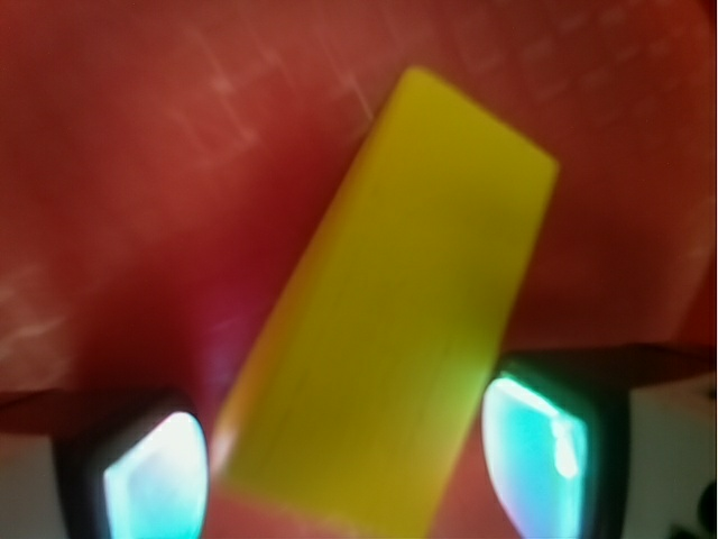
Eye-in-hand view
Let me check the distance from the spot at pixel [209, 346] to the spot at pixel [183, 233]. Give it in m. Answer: 0.023
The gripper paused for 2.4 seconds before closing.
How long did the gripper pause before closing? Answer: The gripper paused for 2.4 seconds.
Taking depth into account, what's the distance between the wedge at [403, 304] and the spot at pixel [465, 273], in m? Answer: 0.014
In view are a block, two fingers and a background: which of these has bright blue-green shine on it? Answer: Fingers
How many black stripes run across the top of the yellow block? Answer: None, its top is plain yellow
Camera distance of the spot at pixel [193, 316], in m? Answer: 0.072
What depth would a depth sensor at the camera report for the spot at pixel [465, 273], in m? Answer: 0.074
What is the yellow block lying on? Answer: A red patterned surface
